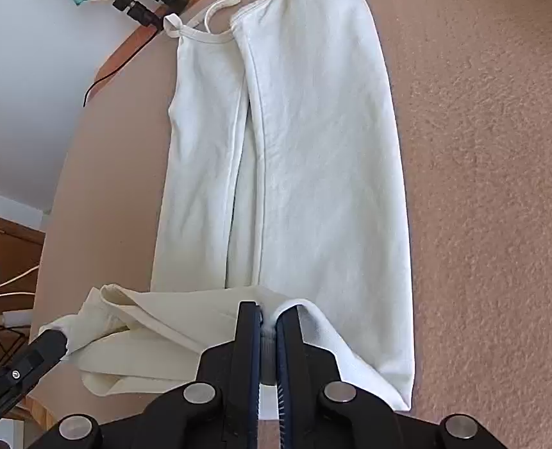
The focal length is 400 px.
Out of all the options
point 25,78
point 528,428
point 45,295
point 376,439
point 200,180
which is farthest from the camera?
point 25,78

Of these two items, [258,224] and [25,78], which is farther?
[25,78]

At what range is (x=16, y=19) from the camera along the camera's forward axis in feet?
1.791

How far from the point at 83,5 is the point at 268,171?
548 millimetres

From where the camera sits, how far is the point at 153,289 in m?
0.295

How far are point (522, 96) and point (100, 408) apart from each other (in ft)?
1.314

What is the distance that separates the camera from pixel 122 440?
6.8cm

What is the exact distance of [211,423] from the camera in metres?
0.074

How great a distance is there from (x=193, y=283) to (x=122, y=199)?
18.5 centimetres

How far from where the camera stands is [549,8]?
0.155 m

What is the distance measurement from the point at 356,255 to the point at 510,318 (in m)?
0.082

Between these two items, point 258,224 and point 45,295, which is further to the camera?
point 45,295

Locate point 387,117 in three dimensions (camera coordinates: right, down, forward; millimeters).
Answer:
(60, -58, 202)

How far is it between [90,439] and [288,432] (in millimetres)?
40

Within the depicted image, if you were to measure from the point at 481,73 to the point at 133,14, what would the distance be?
1.615 feet

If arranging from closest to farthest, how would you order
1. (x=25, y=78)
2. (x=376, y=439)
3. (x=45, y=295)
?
(x=376, y=439), (x=45, y=295), (x=25, y=78)

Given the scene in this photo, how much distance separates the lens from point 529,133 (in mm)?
154

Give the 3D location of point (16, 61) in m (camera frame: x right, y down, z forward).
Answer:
(-0.553, -0.348, 0.660)

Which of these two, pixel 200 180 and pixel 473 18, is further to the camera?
pixel 200 180

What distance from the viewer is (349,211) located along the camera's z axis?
8.00 inches

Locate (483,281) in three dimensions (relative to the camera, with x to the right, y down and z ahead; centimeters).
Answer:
(9.0, 2.5, 15.3)

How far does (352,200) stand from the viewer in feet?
0.669

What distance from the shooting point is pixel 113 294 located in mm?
172
